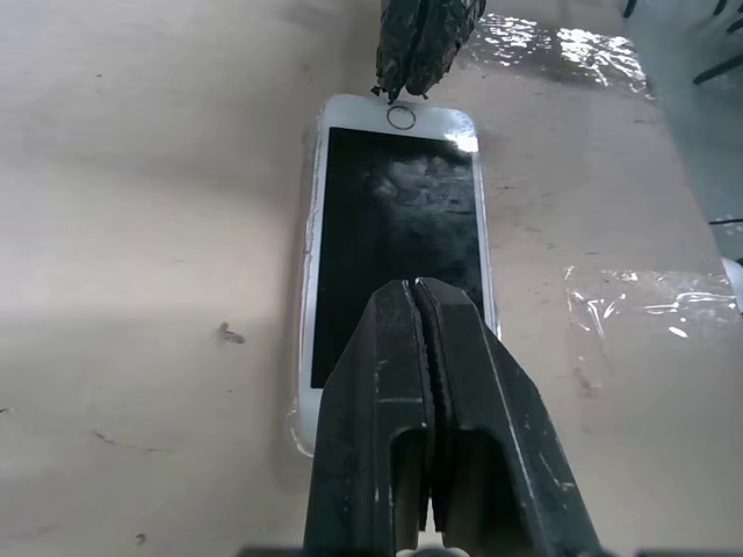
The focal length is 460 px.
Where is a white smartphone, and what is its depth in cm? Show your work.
Location: (398, 200)
Edges: (303, 272), (490, 283)
Apparent span = √((490 - 303)² + (283 - 272)²) = 187 px
Physical span ≈ 5.8 cm
Distance from the camera = focal length × physical span / apparent span = 460 × 5.8 / 187 = 14.3 cm
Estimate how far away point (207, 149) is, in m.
0.16
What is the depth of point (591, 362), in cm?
14.5
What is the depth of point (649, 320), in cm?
15.6
